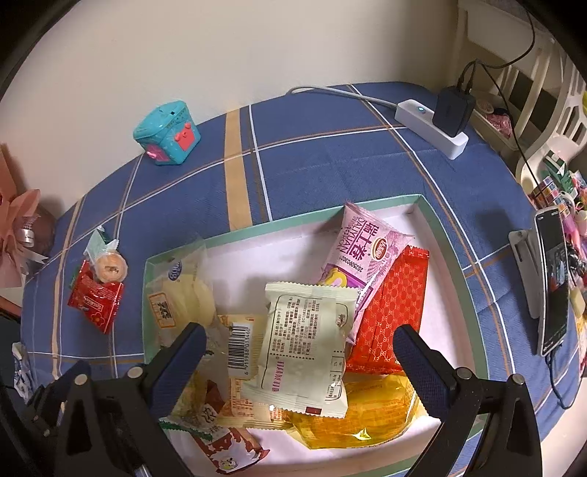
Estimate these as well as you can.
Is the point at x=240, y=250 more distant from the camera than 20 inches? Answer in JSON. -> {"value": false}
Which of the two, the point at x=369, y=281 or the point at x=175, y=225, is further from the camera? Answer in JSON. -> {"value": "point at x=175, y=225"}
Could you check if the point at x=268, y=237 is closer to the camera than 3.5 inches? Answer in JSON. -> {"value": false}
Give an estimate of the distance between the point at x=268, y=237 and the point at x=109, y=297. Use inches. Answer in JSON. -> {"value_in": 8.6}
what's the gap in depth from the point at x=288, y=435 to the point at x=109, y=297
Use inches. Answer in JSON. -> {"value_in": 2.4}
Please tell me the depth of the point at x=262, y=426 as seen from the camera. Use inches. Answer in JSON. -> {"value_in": 5.1}
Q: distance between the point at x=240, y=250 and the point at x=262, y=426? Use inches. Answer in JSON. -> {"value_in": 6.3}
